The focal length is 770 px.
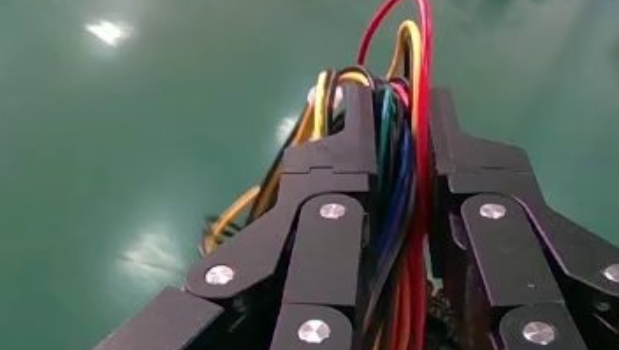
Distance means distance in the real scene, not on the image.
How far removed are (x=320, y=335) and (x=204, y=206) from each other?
1812 millimetres

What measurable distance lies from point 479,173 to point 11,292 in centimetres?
153.9

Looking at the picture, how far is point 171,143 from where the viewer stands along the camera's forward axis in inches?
79.84

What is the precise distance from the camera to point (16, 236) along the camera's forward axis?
1632mm

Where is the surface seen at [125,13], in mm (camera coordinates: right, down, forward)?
(-584, -519, 2444)

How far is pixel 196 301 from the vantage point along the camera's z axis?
0.097 metres

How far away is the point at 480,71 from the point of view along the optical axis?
318.9 cm

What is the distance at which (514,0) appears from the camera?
3.964 metres

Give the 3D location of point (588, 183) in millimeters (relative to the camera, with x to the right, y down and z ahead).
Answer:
(1022, 31, 2772)

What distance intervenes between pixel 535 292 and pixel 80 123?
1968 millimetres

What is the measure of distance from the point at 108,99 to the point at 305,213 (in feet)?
6.712

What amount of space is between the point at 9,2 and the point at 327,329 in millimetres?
2419

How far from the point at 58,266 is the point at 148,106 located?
2.085 ft

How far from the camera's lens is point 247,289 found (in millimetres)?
99

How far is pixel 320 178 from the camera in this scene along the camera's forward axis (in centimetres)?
12.3

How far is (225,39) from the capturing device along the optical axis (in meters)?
2.535

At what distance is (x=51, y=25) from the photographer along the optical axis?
2264 mm

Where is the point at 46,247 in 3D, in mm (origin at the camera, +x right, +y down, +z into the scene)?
(-541, 145, 1634)
